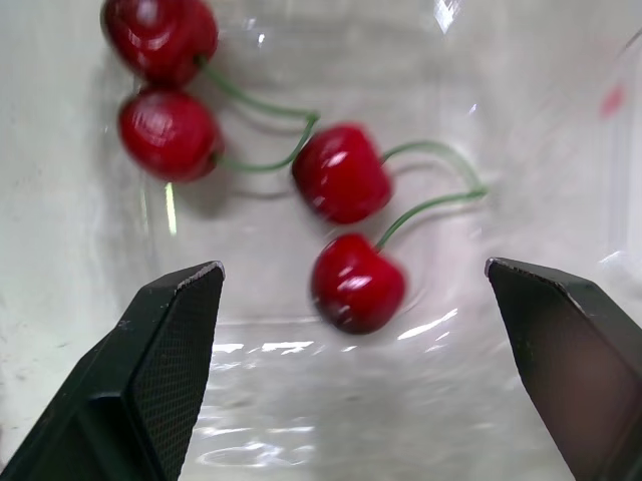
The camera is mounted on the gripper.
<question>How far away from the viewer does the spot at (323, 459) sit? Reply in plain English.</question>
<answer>Depth: 14.7 centimetres.</answer>
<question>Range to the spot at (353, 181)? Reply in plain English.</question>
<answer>The depth is 11.8 centimetres.</answer>
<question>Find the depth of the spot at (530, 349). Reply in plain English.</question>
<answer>About 8.1 centimetres from the camera.</answer>
